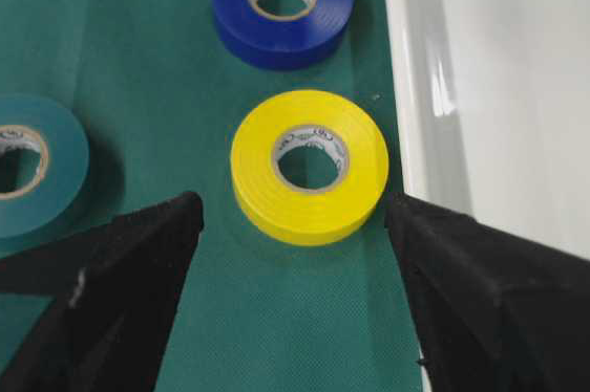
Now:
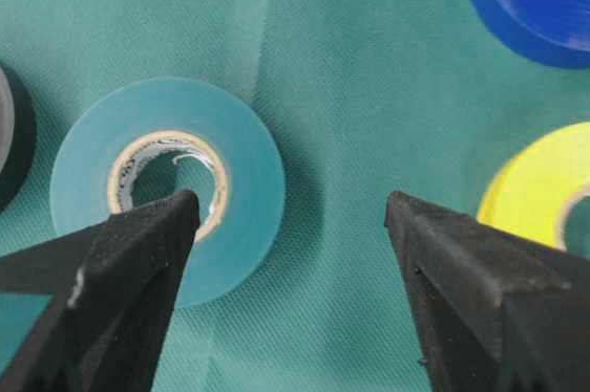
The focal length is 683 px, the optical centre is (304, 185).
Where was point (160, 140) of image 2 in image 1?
[3, 134]
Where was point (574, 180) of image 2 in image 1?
[283, 126]
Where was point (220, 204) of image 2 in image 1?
[45, 166]
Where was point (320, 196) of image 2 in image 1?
[122, 165]
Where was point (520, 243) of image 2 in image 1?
on the gripper
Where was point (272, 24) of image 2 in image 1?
[84, 63]
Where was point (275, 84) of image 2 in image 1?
[87, 99]
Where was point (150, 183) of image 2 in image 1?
out of view
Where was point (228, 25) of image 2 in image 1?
[53, 67]
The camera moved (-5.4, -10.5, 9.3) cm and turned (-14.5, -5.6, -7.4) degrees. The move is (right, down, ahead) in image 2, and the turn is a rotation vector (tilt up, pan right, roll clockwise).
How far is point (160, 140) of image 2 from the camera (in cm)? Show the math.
Match in image 1: (3, 134)
Lens distortion: small
Corrected for the turn = (3, 134) rotated by (14.5, 5.6, 7.4) degrees = (85, -77)
Shift in y = -77 − 140 = -217 px
Pixels from centre = -77 − 185 = -262 px
Depth = (focal length × move down − pixels from centre × move ahead) ÷ shift = (683 × (-10.5) − (-262) × 9.3) ÷ (-217) = (-7171.5 − (-2436.6)) ÷ (-217) = -4734.9 ÷ (-217) = 21.8 cm
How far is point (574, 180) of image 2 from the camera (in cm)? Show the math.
Match in image 1: (283, 126)
Lens distortion: small
Corrected for the turn = (283, 126) rotated by (14.5, 5.6, 7.4) degrees = (371, -54)
Shift in y = -54 − 180 = -234 px
Pixels from centre = -54 − 185 = -239 px
Depth = (focal length × move down − pixels from centre × move ahead) ÷ shift = (683 × (-10.5) − (-239) × 9.3) ÷ (-234) = (-7171.5 − (-2222.7)) ÷ (-234) = -4948.8 ÷ (-234) = 21.1 cm
